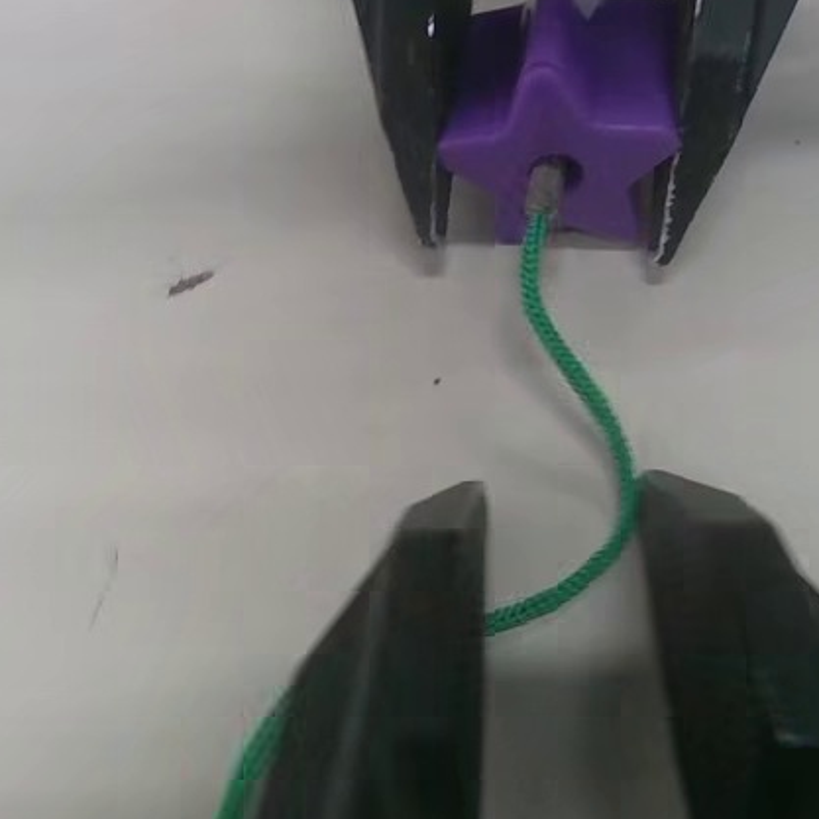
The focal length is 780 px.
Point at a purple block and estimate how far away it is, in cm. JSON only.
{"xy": [576, 85], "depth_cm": 9.7}
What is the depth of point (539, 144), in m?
0.101
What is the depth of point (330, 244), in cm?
12.4
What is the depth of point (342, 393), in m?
0.112
